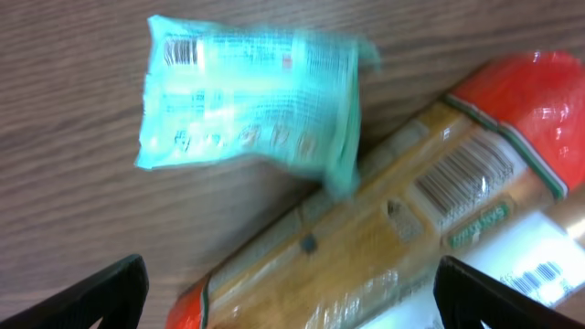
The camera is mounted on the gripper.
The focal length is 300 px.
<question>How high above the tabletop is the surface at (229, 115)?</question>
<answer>0.025 metres</answer>
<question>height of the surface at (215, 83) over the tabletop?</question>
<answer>0.028 metres</answer>
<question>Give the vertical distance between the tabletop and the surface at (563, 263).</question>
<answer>0.048 metres</answer>
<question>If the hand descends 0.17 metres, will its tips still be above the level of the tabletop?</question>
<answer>nope</answer>
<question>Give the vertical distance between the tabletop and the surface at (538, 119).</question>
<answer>0.054 metres</answer>
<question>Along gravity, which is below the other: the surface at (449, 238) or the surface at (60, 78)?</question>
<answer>the surface at (60, 78)</answer>
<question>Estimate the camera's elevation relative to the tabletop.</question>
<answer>0.181 metres</answer>
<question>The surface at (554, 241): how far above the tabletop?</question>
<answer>0.046 metres</answer>
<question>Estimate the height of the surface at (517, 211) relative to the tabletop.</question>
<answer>0.064 metres</answer>
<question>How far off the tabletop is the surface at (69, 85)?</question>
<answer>0.000 metres</answer>
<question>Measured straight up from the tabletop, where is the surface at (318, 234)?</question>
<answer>0.039 metres</answer>
